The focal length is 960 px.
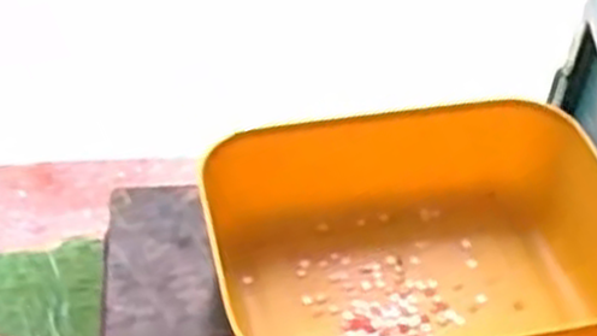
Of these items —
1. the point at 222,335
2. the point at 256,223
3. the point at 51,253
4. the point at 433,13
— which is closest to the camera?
the point at 222,335

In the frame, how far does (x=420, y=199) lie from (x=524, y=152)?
5.8cm

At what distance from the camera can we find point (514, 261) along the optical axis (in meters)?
0.494

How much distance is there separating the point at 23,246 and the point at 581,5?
95.4 centimetres

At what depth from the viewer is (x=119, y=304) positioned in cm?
45.8

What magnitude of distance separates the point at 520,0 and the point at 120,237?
0.975 m

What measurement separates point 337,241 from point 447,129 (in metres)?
0.081

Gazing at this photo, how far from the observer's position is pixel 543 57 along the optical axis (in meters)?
1.481

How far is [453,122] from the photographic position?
1.604 ft

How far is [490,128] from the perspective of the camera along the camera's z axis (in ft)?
1.605

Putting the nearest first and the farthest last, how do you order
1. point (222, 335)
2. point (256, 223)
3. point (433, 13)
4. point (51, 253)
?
point (222, 335) < point (256, 223) < point (433, 13) < point (51, 253)

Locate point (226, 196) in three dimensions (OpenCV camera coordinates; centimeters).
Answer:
(-3.6, 1.4, 47.9)

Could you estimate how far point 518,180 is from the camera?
50.2 centimetres

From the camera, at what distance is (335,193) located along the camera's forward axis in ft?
1.627

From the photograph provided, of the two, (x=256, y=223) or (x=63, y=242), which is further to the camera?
(x=63, y=242)

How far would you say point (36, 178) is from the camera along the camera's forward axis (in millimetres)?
1695

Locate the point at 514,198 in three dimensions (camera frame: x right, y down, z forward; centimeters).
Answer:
(11.3, 1.6, 50.5)

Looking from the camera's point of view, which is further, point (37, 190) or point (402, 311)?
point (37, 190)

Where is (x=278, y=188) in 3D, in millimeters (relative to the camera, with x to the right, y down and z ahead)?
(-10, 10, 485)

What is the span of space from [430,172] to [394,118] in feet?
0.123

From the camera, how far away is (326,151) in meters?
0.480

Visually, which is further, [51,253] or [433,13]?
[51,253]

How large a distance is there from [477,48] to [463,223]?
899 mm
